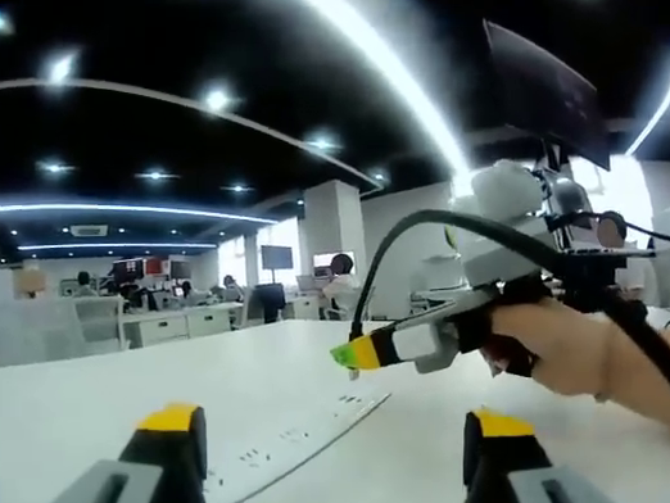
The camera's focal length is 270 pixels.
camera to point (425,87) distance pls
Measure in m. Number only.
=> 2.6
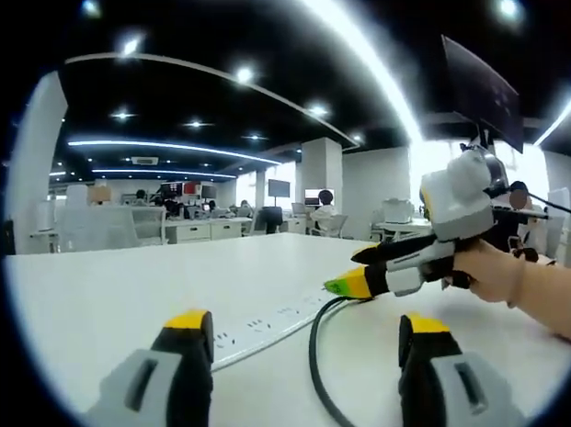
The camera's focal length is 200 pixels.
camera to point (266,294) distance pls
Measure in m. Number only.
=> 0.3
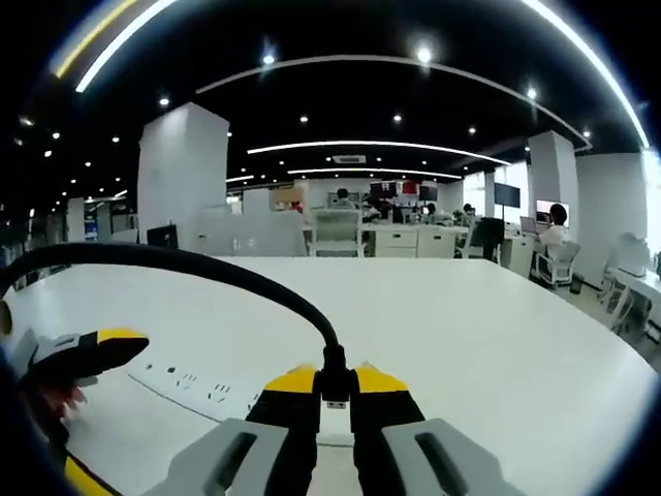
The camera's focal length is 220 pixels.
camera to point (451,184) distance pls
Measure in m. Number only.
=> 5.6
